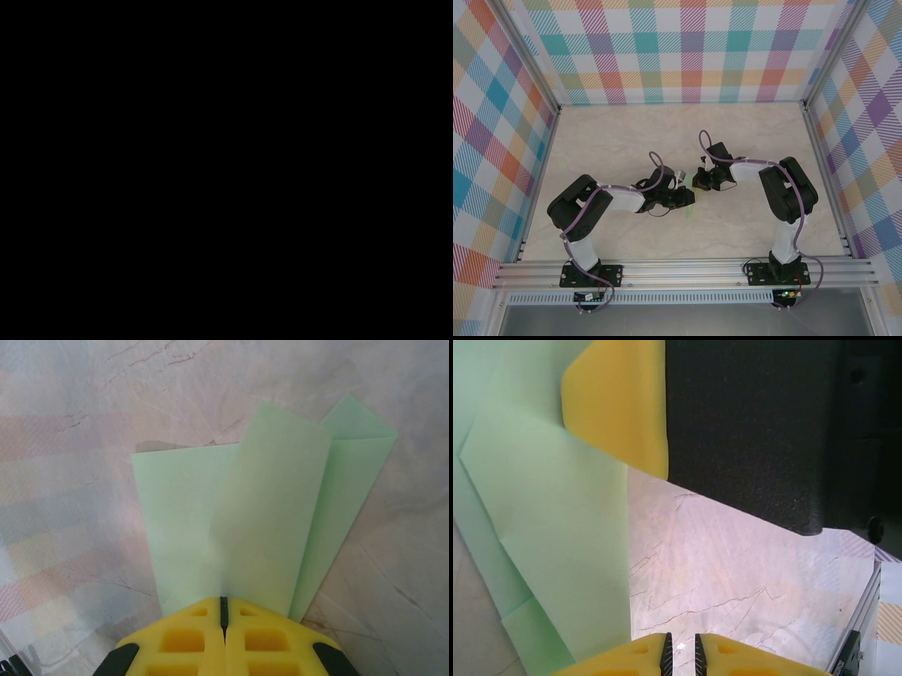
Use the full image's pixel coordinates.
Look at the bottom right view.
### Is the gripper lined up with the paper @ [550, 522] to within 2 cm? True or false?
false

